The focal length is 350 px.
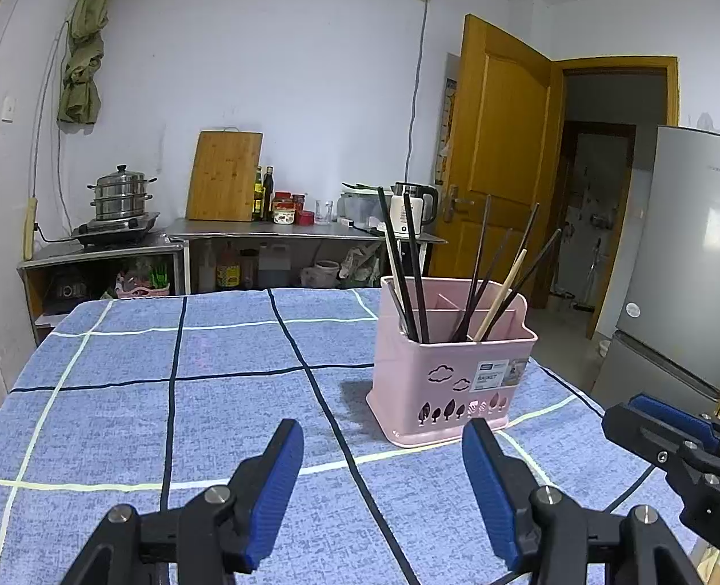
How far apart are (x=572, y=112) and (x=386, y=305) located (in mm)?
3633

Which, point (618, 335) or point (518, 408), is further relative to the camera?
point (618, 335)

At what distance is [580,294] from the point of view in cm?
347.2

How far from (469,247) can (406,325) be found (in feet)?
5.174

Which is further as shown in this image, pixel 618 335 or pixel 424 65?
pixel 424 65

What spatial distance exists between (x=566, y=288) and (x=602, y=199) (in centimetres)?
111.1

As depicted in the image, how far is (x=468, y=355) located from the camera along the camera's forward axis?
295 mm

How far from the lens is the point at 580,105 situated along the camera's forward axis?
259.5cm

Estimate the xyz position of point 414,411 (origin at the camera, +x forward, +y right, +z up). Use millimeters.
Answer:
(302, 49, -107)

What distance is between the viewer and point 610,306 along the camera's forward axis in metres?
2.515

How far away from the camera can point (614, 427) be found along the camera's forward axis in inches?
4.79

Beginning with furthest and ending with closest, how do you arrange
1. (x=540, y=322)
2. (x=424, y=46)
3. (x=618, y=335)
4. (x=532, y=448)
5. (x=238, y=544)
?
1. (x=540, y=322)
2. (x=424, y=46)
3. (x=618, y=335)
4. (x=532, y=448)
5. (x=238, y=544)

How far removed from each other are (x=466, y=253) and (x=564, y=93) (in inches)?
50.56

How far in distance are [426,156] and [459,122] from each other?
0.404 meters

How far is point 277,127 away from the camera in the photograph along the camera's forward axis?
5.149ft

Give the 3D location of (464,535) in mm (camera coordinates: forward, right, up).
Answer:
(207, 76, -179)

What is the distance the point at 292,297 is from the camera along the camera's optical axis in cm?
64.4

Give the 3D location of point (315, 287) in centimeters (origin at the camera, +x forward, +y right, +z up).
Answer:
(171.9, -21.7, 2.8)

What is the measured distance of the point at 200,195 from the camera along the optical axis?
1498mm

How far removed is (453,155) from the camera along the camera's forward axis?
155.7 cm

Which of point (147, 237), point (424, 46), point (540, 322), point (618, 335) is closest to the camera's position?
point (618, 335)

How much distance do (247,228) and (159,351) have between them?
1040mm

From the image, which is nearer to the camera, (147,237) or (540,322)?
(147,237)
